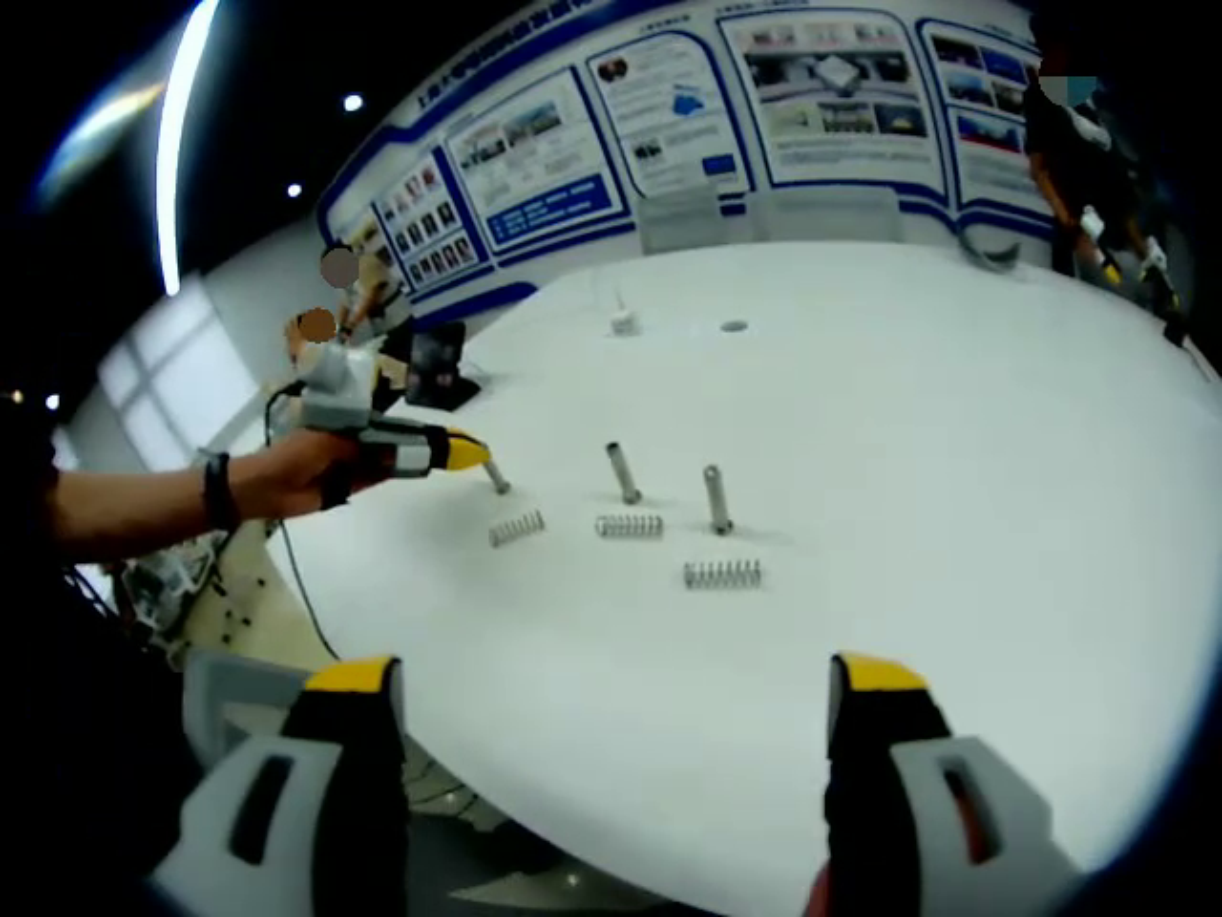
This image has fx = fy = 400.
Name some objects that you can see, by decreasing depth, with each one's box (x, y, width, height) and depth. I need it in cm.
black electronic device: [405, 323, 76, 88], 64.6 cm
metal spring: [489, 510, 55, 38], 35.4 cm
metal cylindrical rod: [605, 443, 37, 61], 32.9 cm
metal spring: [596, 514, 68, 25], 31.0 cm
metal cylindrical rod: [705, 464, 28, 71], 27.8 cm
metal spring: [684, 560, 78, 28], 24.8 cm

